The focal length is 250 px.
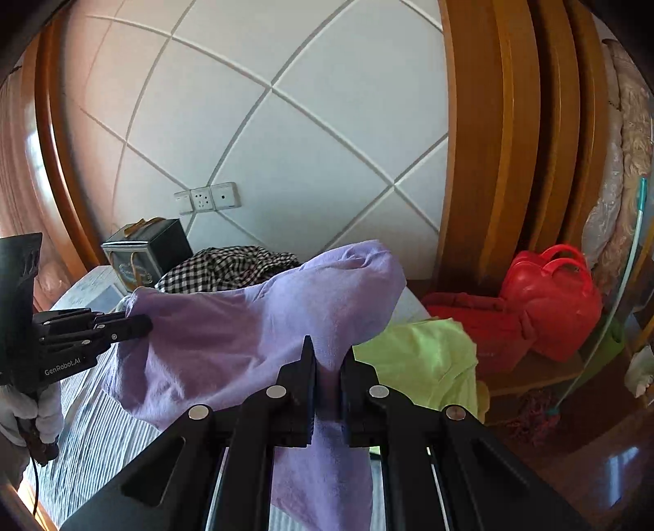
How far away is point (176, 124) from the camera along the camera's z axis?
0.579 meters

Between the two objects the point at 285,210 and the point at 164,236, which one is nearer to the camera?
the point at 164,236

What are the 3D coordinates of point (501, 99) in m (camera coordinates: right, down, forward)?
(0.385, -0.389, 0.340)

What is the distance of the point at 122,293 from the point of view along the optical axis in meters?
0.612

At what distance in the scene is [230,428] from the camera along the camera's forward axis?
0.067 metres

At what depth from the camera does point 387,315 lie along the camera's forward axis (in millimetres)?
129

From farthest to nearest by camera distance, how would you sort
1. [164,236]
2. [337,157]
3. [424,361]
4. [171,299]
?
[337,157] → [164,236] → [424,361] → [171,299]

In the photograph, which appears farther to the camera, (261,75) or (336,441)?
(261,75)

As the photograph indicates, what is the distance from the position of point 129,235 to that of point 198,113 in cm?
40.2

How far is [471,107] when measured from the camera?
0.375 metres

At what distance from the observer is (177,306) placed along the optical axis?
0.198m

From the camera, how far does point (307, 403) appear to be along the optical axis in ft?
0.253

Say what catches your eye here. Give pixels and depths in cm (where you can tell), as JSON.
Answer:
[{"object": "purple garment", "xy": [254, 326], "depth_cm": 19.3}, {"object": "folded lime-green garment", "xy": [421, 363], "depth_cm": 30.3}, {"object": "red bag", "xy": [551, 297]}]

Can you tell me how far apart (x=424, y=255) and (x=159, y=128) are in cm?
97.3

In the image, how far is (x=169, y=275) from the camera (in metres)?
0.467

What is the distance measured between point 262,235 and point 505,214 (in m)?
0.715

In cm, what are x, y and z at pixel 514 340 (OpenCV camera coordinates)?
(41.2, 13.9, 42.3)

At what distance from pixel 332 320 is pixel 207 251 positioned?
52.3 centimetres
